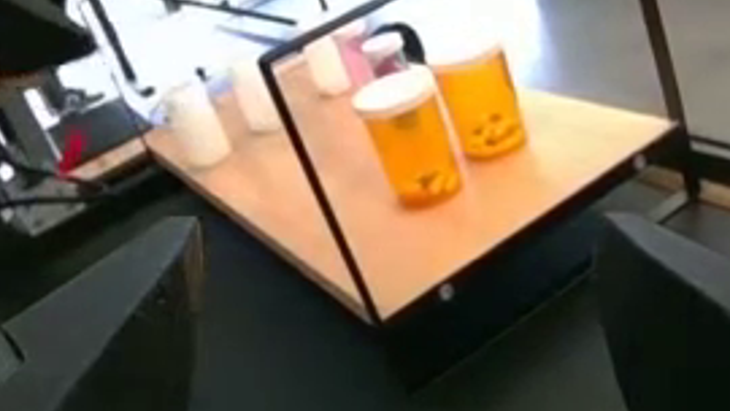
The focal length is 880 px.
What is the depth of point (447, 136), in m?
0.50
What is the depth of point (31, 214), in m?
0.77
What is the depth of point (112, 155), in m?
0.85
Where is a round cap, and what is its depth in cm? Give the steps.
Location: (398, 93)
Endpoints: (354, 108), (433, 82)
Span in pixels = sqrt((433 - 354)^2 + (108 - 82)^2) = 83 px
True span: about 4.6 cm
Distance from the camera = focal length * true span / span in pixels = 880 * 4.6 / 83 = 48.8 cm
